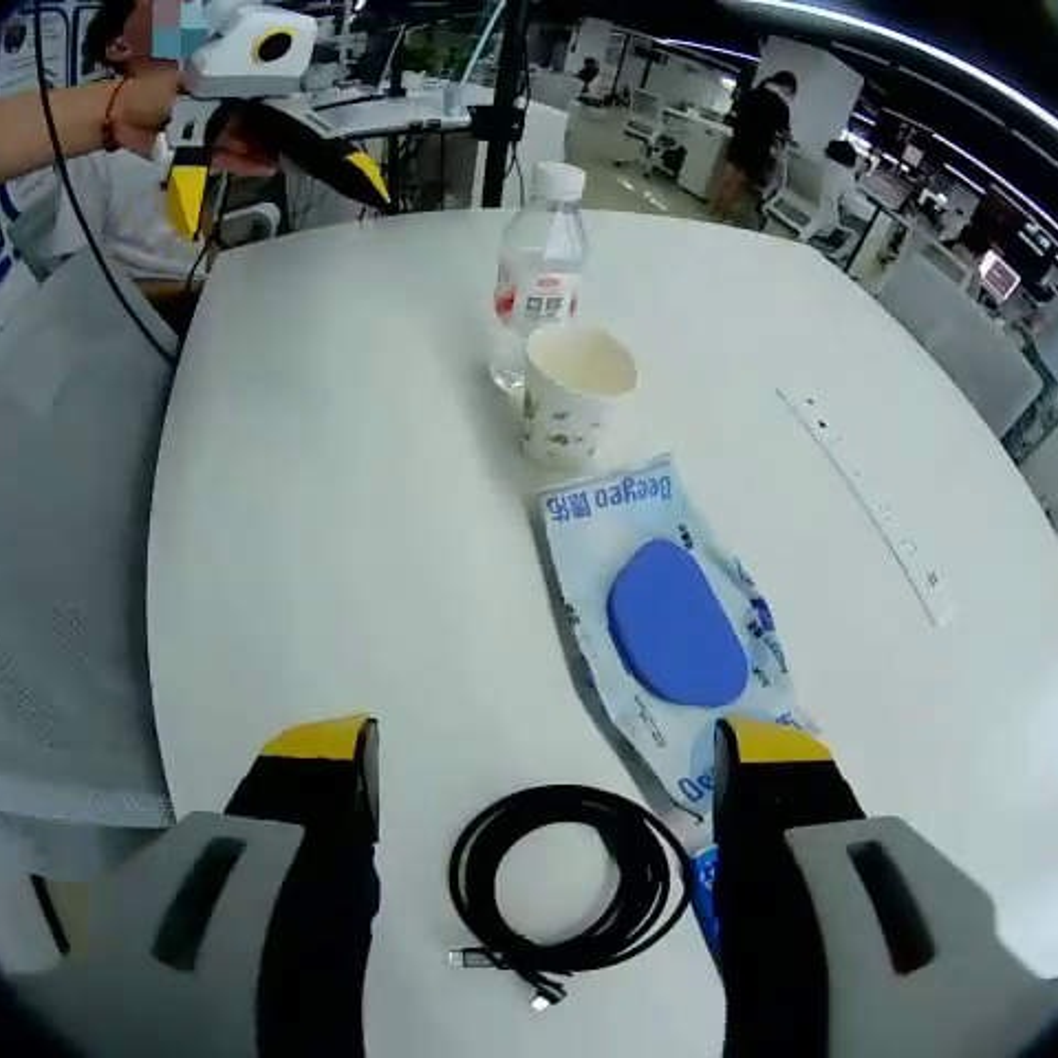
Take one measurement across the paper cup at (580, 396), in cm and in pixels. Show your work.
Physical size ~ 6.0 cm
Edges: (526, 392), (625, 400)
Size in the image = sqrt((625 - 526)**2 + (400 - 392)**2) = 99 px
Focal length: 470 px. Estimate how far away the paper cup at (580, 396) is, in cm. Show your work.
Depth = focal length * physical size / size in the image = 470 * 6.0 / 99 = 28.5 cm
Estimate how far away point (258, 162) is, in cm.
20.4
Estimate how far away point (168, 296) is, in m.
0.536
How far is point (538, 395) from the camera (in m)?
0.271
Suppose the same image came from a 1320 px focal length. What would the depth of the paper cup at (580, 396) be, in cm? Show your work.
Depth = focal length * physical size / size in the image = 1320 * 6.0 / 99 = 80.0 cm
